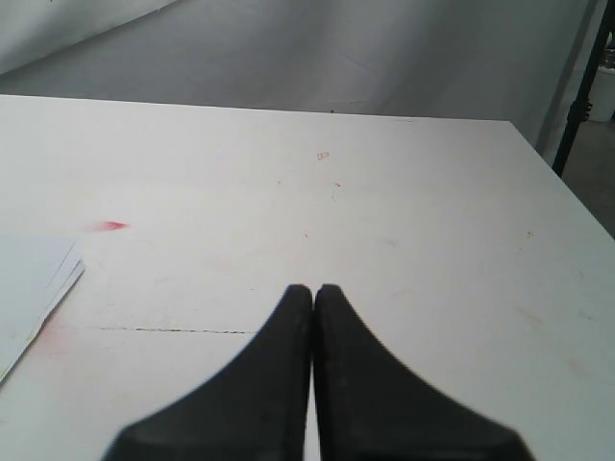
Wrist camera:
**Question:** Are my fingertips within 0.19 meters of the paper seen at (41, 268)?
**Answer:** no

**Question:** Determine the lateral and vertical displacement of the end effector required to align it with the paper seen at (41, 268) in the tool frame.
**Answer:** 0.207 meters to the left, 0.099 meters down

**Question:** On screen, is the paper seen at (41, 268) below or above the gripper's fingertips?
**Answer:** above

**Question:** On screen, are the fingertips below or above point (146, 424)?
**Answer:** above

